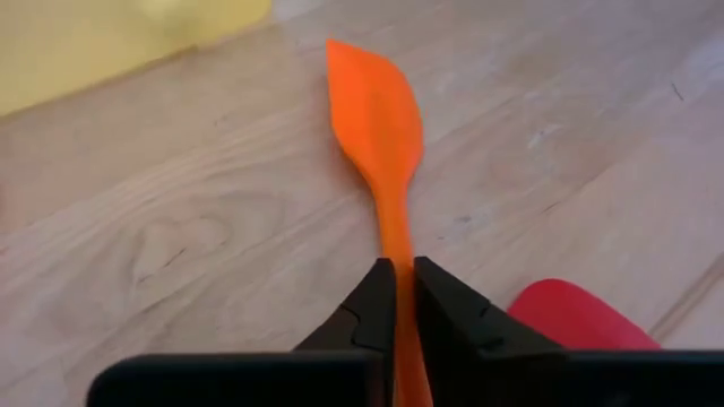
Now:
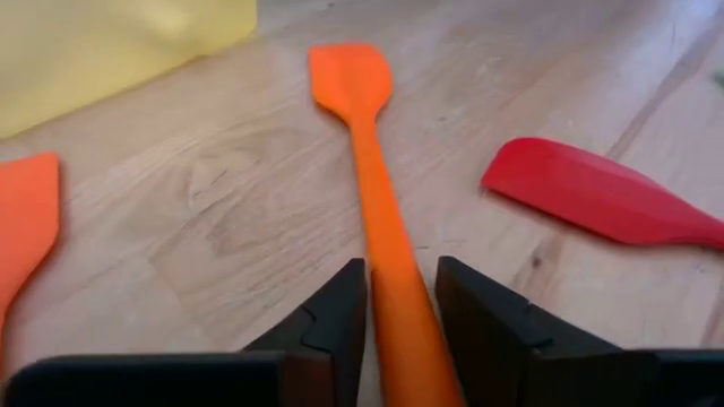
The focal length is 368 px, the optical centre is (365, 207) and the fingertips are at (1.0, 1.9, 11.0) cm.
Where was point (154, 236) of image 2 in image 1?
[78, 339]
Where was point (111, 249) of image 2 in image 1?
[23, 350]
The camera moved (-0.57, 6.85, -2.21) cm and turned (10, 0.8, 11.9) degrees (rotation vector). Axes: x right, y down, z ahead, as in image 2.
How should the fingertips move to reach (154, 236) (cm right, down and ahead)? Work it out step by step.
In image 1: (78, 339)
Lens distortion: small
Corrected for the turn = (78, 339) rotated by (-10, -0.8, -11.9) degrees = (85, 485)
Shift in y = 485 − 236 = 249 px
Pixels from centre = 485 − 207 = 278 px
Depth = (focal length × move down − pixels from centre × move ahead) ÷ shift = (368 × 6.85 − 278 × (-2.21)) ÷ 249 = (2520.8 − (-614.38)) ÷ 249 = 3135.18 ÷ 249 = 12.6 cm
Right of the camera = (x − centre x) × depth ÷ focal length = (154 − 365) × 12.6 ÷ 368 = -7.2 cm
Down from the camera = (y − centre y) × depth ÷ focal length = (236 − 207) × 12.6 ÷ 368 = 1.0 cm
Offset = (right, down, depth) − fingertips = (-7.2, 1.0, 12.6) − (1.0, 1.9, 11.0) = (-8.2, -0.9, 1.6) cm
Is that point where the fingertips would close? no
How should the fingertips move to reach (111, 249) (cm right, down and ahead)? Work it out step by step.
In image 1: (23, 350)
Lens distortion: small
Corrected for the turn = (23, 350) rotated by (-10, -0.8, -11.9) degrees = (23, 512)
Shift in y = 512 − 249 = 263 px
Pixels from centre = 512 − 207 = 305 px
Depth = (focal length × move down − pixels from centre × move ahead) ÷ shift = (368 × 6.85 − 305 × (-2.21)) ÷ 263 = (2520.8 − (-674.05)) ÷ 263 = 3194.85 ÷ 263 = 12.1 cm
Right of the camera = (x − centre x) × depth ÷ focal length = (111 − 365) × 12.1 ÷ 368 = -8.4 cm
Down from the camera = (y − centre y) × depth ÷ focal length = (249 − 207) × 12.1 ÷ 368 = 1.4 cm
Offset = (right, down, depth) − fingertips = (-8.4, 1.4, 12.1) − (1.0, 1.9, 11.0) = (-9.4, -0.5, 1.1) cm
Is that point where the fingertips would close? no
